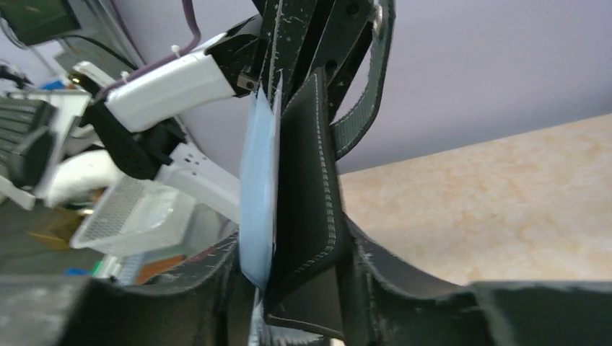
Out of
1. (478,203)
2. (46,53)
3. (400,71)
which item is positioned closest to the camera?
(478,203)

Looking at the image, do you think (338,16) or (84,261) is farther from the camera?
(84,261)

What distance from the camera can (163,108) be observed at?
14.76 inches

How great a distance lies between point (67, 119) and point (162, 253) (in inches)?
15.01

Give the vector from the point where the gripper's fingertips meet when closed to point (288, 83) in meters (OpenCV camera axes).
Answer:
(-0.007, -0.075, 0.037)

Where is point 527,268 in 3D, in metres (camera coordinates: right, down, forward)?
(0.345, 0.146, 0.482)

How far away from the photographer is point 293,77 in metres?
0.187

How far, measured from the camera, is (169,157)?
1.467ft

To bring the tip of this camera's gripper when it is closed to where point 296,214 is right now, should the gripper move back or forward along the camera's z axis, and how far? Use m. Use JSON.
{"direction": "back", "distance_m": 0.036}

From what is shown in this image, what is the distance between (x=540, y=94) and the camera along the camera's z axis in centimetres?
68.5

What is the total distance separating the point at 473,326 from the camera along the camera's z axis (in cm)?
3.3

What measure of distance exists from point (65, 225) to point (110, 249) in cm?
205.6

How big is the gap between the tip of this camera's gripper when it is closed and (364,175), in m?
0.626

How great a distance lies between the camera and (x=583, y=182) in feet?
1.839

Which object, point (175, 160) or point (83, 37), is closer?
point (175, 160)

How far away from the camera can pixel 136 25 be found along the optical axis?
24.50 inches

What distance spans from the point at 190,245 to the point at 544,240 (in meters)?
0.717

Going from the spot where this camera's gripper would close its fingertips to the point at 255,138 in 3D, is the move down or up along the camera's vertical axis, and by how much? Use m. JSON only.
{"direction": "up", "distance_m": 0.035}

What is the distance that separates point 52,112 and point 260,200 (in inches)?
23.49

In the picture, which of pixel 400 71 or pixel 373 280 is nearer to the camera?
pixel 373 280

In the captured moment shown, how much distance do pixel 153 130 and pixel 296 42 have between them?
322 millimetres

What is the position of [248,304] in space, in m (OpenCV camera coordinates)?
(-0.019, 0.043, 0.103)

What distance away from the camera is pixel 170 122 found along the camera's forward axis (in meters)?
0.453

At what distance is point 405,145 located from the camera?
78.6 centimetres

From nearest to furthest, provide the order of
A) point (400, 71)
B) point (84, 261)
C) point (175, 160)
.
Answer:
1. point (175, 160)
2. point (400, 71)
3. point (84, 261)

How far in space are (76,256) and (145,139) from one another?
2412 millimetres

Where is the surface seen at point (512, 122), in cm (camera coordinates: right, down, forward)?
(48.9, -12.4, 73.1)
